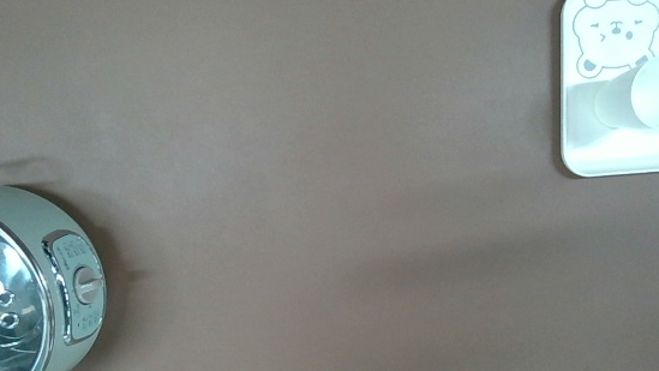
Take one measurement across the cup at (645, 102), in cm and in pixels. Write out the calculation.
Physical size ≈ 6.5 cm
Edge pixels: (645, 63), (645, 127)
Size in the image = 127 − 63 = 64 px
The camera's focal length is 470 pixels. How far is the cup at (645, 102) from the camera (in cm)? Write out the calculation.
Depth = focal length × physical size / size in the image = 470 × 6.5 / 64 = 47.7 cm
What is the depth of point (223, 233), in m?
0.575
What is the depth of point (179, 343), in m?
0.594
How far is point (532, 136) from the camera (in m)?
0.563
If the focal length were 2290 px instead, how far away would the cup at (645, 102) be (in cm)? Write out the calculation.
Depth = focal length × physical size / size in the image = 2290 × 6.5 / 64 = 232.6 cm
